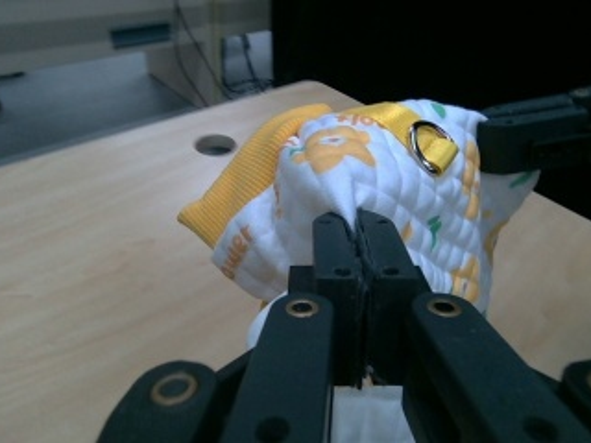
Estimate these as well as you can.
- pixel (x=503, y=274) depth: 0.360 m.
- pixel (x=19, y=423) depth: 0.236 m.
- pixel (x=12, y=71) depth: 1.167 m.
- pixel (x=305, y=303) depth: 0.070 m.
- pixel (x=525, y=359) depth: 0.297 m.
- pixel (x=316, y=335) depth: 0.061 m.
